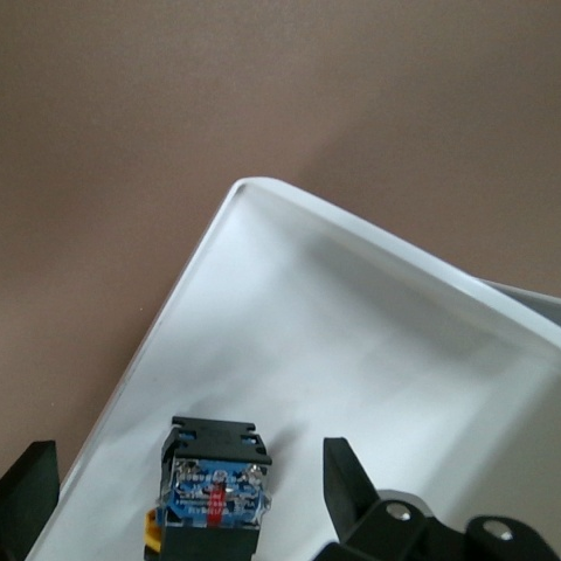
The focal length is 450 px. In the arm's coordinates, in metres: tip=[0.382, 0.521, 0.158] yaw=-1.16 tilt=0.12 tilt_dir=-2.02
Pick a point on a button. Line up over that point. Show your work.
Button: at (214, 492)
Where the gripper would land: (190, 447)
Error right in the image ~ 0.008 m
Error up in the image ~ -0.005 m
Image right, in the arm's axes = (cos(yaw), sin(yaw)) = (cos(-1.16), sin(-1.16)) = (0.399, -0.917)
Image up, in the arm's axes = (-sin(yaw), cos(yaw)) = (0.917, 0.399)
Move = error right * image right + error up * image up = 0.008 * (0.399, -0.917) + (-0.005) * (0.917, 0.399) = (-0.001, -0.009) m
Target = tip + move = (0.382, 0.521) + (-0.001, -0.009) = (0.381, 0.512) m
Distance to move = sqrt((-0.001)**2 + (-0.009)**2) = 0.009 m
Lined up already (within 0.02 m)? 0.009 < 0.02, so yes
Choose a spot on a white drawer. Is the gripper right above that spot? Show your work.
White drawer: at (394, 352)
Where the gripper would land: (190, 447)
Error right in the image ~ 0.079 m
Error up in the image ~ 0.030 m
Image right, in the arm's axes = (cos(yaw), sin(yaw)) = (cos(-1.16), sin(-1.16)) = (0.399, -0.917)
Image up, in the arm's axes = (-sin(yaw), cos(yaw)) = (0.917, 0.399)
Move = error right * image right + error up * image up = 0.079 * (0.399, -0.917) + 0.030 * (0.917, 0.399) = (0.059, -0.060) m
Target = tip + move = (0.382, 0.521) + (0.059, -0.060) = (0.441, 0.461) m
Distance to move = sqrt(0.059**2 + (-0.060)**2) = 0.084 m
Lined up (within 0.02 m)? 0.084 >= 0.02, so no
